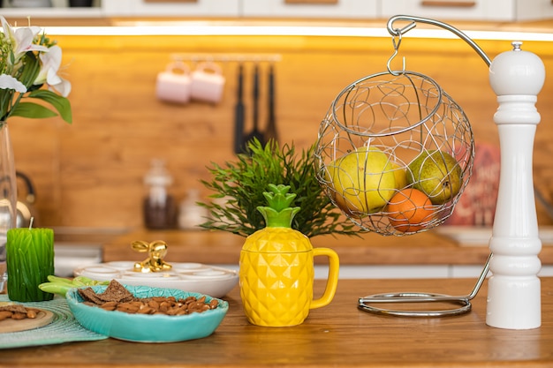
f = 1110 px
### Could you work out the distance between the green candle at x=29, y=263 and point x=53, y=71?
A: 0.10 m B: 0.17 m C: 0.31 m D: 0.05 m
C

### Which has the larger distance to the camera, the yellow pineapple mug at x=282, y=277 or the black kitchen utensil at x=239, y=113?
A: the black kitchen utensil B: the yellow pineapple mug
A

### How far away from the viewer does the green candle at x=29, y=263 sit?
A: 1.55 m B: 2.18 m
A

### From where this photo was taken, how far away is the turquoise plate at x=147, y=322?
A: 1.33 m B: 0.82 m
A

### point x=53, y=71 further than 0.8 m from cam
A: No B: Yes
B

